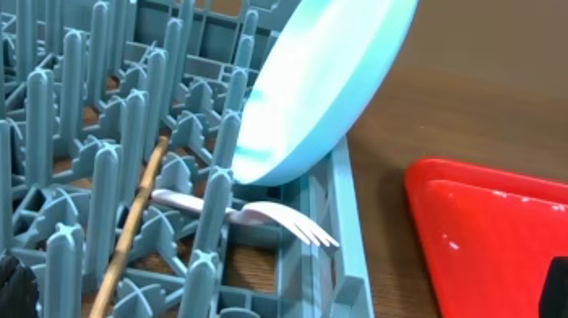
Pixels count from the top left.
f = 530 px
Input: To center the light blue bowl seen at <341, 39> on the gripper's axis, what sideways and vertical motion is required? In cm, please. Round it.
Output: Right 3 cm and down 5 cm.
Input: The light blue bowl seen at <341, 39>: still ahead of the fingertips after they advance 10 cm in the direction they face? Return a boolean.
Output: True
